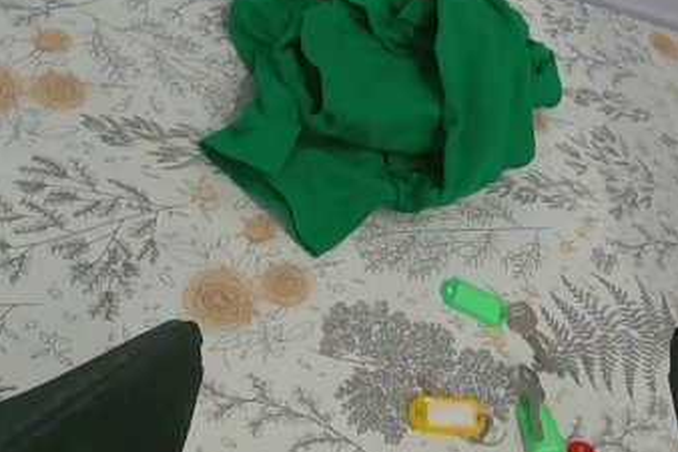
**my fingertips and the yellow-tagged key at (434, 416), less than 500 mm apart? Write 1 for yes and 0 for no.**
1

